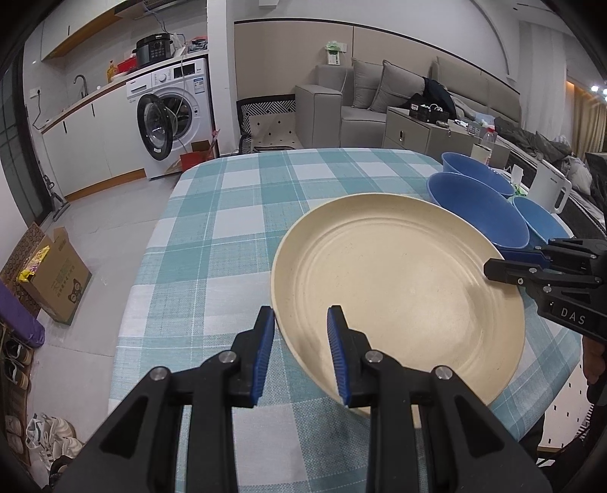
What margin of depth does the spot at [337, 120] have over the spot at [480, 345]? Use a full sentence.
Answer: The range offset of the spot at [337, 120] beyond the spot at [480, 345] is 116.4 cm.
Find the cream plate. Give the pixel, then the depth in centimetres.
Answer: [398, 281], 17.4 cm
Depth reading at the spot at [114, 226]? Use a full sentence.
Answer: The camera sees the spot at [114, 226] at a depth of 110.4 cm.
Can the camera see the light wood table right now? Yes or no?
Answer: No.
